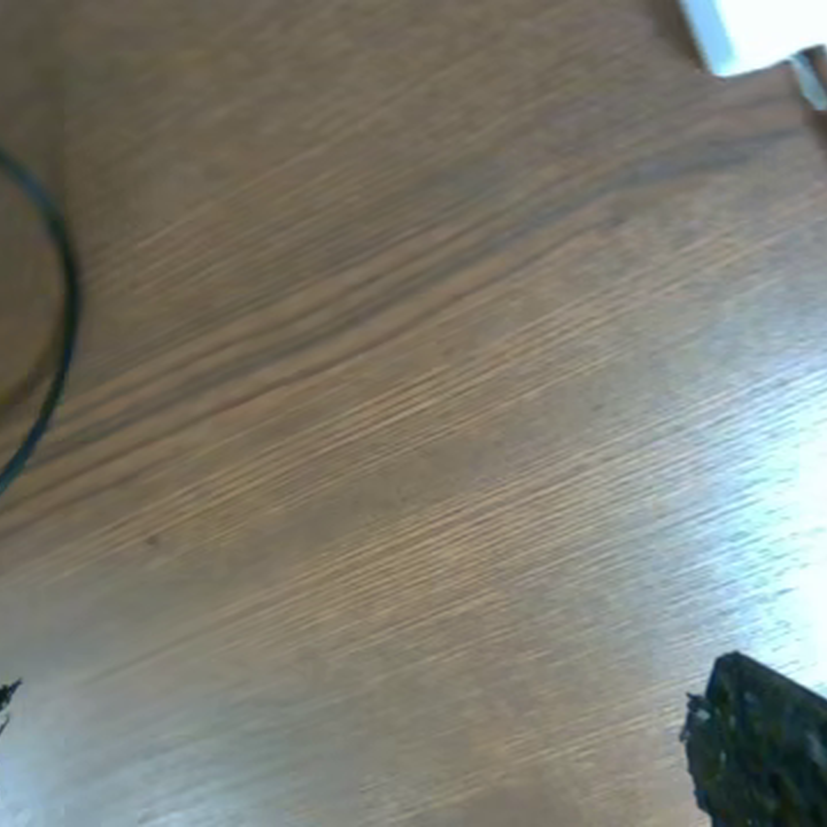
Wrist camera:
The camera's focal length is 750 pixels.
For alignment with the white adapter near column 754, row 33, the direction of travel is right.
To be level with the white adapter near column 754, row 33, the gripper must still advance 166 mm.
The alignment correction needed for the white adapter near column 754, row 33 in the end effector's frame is 114 mm right and 82 mm up.
